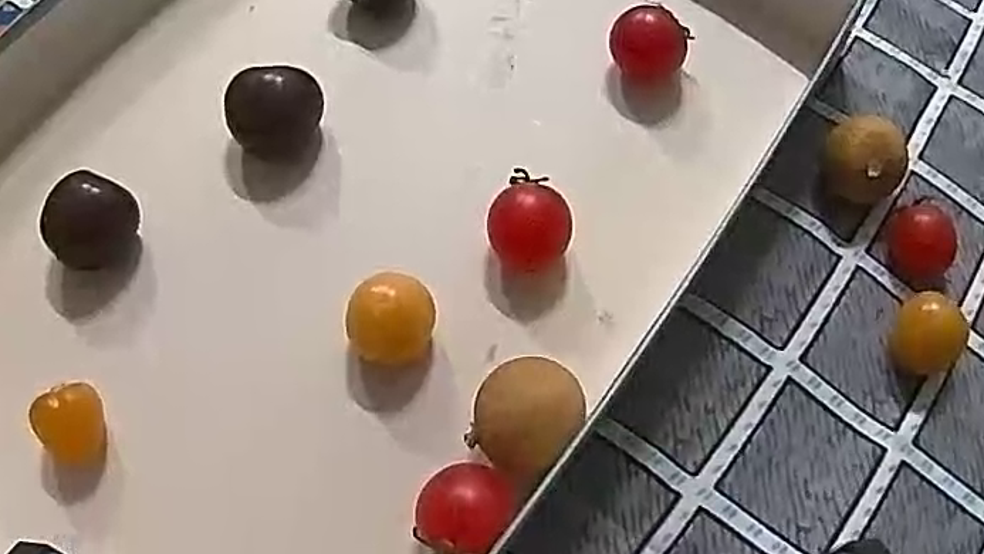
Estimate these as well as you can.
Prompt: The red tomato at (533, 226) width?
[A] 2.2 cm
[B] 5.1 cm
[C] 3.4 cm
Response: [A]

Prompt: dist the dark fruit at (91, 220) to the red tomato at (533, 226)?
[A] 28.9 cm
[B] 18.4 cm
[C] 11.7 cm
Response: [C]

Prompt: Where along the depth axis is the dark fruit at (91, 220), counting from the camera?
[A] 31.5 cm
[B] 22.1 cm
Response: [B]

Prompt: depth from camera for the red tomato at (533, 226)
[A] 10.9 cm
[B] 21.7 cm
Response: [B]

